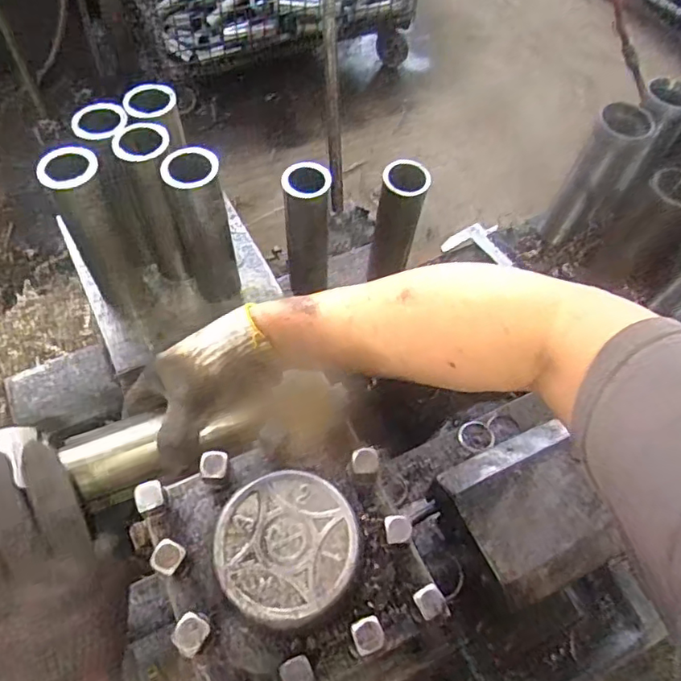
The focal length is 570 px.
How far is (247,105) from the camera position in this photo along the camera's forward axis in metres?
2.038

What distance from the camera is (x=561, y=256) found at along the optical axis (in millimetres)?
720

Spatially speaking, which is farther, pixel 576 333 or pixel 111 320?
pixel 111 320

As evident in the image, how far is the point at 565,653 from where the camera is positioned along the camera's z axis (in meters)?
0.504

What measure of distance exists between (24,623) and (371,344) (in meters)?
0.274

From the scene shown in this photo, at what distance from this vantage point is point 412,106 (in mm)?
1983

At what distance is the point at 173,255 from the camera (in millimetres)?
575

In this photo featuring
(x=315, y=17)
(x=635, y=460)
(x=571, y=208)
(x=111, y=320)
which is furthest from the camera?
(x=315, y=17)

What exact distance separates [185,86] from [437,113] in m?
0.836

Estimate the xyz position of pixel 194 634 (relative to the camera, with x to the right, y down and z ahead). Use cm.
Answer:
(-7.7, 15.4, 30.1)

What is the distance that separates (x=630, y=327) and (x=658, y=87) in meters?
0.446

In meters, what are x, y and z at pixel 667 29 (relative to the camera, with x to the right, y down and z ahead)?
(1.158, -1.101, 2.034)

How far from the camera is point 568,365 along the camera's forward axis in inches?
12.66

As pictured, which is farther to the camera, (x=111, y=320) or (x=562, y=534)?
(x=111, y=320)

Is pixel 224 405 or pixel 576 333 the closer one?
pixel 576 333

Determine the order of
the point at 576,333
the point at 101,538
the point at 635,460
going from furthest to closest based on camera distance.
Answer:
the point at 101,538
the point at 576,333
the point at 635,460

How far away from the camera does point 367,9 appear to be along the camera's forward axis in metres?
1.970

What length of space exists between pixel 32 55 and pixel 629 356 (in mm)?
2245

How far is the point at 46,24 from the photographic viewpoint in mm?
1891

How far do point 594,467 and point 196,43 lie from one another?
1.959 metres

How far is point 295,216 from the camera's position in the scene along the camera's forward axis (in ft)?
1.823

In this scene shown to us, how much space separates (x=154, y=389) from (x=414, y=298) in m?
0.214

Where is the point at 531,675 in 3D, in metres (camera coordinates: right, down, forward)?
(0.165, 0.289, 0.495)
